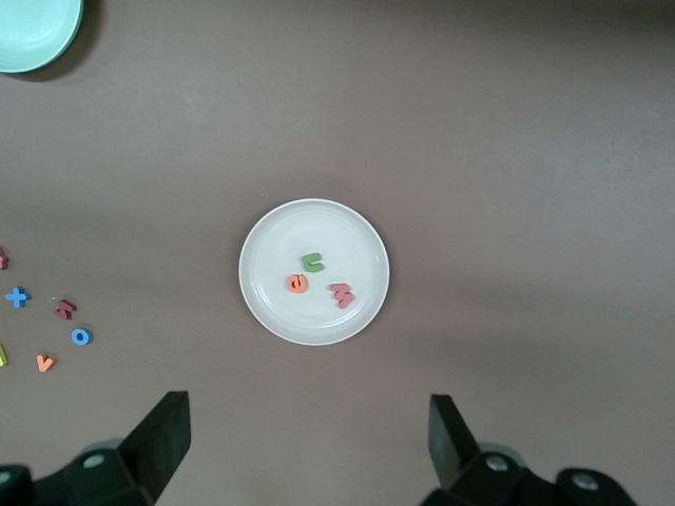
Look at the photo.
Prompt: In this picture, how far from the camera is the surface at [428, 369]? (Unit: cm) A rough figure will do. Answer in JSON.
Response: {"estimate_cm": 58}

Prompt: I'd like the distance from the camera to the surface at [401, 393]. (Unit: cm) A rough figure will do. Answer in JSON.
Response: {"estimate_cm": 59}

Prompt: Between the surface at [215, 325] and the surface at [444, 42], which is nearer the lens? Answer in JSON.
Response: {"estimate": "surface at [444, 42]"}

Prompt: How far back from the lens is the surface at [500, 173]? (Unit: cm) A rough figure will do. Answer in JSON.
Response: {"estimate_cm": 53}

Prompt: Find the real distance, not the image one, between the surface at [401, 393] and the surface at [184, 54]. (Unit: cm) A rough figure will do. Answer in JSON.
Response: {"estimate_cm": 55}

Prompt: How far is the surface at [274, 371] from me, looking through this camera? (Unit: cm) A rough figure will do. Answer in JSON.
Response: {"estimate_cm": 59}

